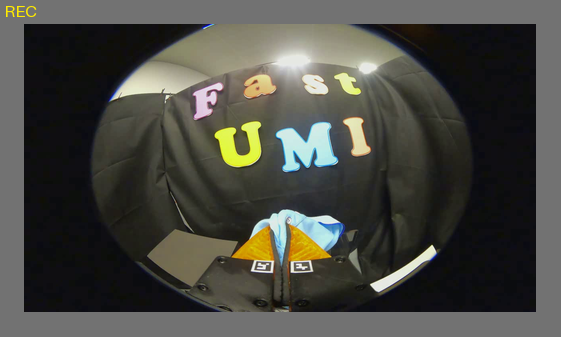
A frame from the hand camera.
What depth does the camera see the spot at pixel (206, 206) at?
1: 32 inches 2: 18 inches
1
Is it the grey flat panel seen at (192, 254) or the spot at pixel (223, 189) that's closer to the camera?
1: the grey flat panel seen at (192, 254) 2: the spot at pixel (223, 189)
1
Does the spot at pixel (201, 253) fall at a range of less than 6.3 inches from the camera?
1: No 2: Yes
1
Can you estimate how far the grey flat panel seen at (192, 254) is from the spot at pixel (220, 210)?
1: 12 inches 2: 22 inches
2
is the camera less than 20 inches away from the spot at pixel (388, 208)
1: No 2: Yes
1
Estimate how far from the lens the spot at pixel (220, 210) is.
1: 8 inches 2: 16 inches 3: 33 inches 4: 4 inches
3
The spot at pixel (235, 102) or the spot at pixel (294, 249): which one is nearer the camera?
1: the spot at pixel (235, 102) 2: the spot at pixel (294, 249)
2
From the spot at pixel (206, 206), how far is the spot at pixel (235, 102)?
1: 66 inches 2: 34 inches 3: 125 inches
2
